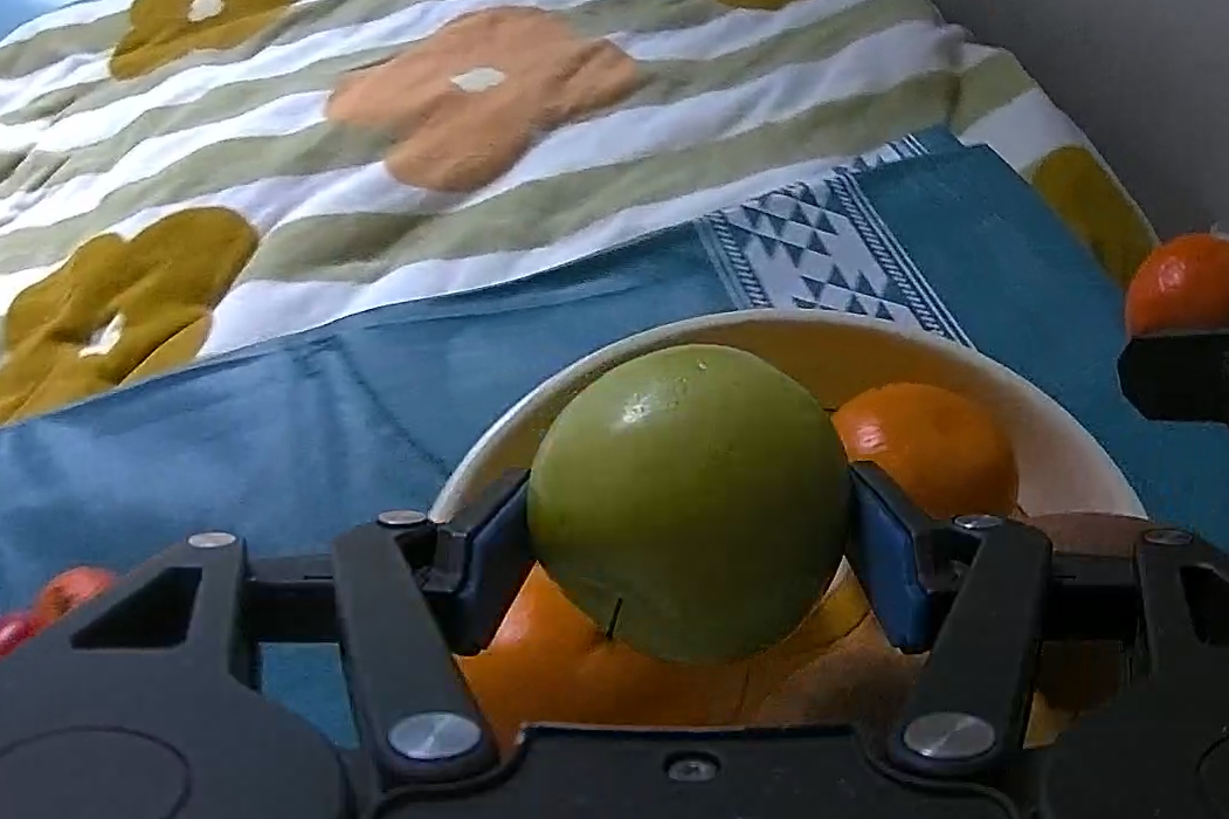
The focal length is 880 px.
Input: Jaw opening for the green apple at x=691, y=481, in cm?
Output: 4.9 centimeters
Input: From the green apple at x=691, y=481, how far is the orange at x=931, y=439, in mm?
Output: 118 millimeters
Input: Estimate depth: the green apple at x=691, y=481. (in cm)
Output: 12.2 centimeters
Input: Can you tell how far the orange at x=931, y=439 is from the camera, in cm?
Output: 22.2 centimeters
